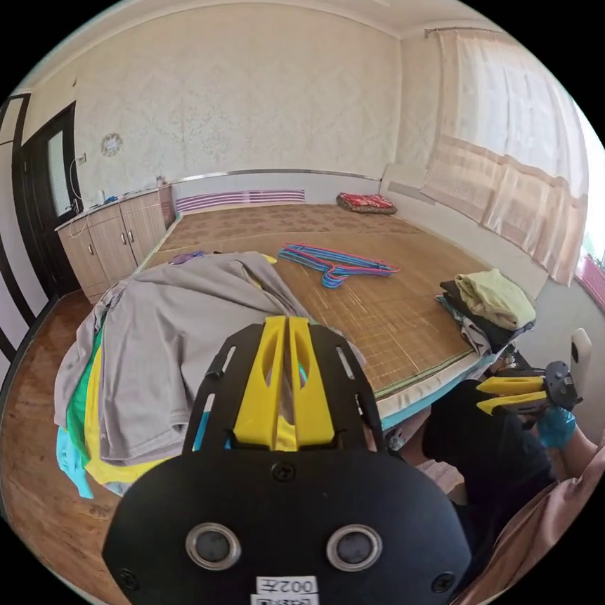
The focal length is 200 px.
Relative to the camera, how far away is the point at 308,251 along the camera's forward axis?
0.844 metres

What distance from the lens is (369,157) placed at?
1.865 meters

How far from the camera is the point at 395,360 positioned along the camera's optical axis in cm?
42.3

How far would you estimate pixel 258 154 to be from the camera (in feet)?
5.102

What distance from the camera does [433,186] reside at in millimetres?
1481

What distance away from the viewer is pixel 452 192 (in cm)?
130.9

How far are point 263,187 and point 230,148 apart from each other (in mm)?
507

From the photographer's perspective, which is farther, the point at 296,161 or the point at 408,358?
the point at 296,161

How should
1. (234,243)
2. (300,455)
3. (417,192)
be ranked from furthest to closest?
(417,192) → (234,243) → (300,455)

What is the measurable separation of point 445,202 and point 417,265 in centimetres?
111.4

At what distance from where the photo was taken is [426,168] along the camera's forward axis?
1.566 m

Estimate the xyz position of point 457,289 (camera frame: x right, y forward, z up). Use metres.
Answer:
(0.529, 0.559, 0.053)

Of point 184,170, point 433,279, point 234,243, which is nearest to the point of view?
point 433,279

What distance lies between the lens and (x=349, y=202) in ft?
5.998

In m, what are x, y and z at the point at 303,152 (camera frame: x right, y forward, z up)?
(0.025, 1.665, 1.488)

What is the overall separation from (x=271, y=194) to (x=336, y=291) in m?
1.603

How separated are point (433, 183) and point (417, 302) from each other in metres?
1.647

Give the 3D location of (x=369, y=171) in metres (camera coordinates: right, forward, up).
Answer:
(0.795, 1.969, 1.531)

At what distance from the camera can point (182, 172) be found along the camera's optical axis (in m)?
1.408

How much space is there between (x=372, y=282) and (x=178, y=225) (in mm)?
1521

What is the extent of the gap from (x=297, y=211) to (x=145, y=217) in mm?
1274

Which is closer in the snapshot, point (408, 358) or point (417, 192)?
point (408, 358)

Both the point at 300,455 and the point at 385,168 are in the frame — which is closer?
the point at 300,455
